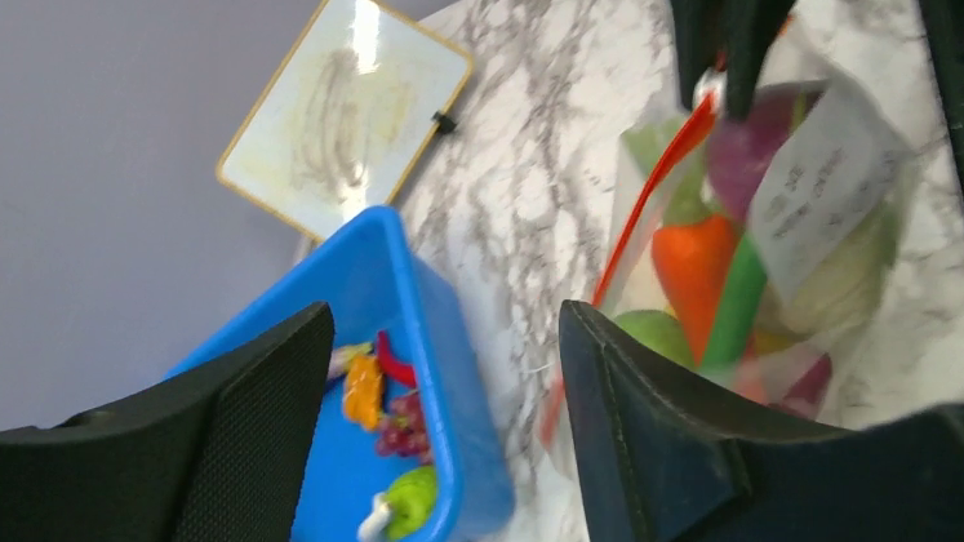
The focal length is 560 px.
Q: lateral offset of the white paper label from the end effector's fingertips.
right 14.6 cm

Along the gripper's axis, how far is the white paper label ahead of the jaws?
7.5 cm

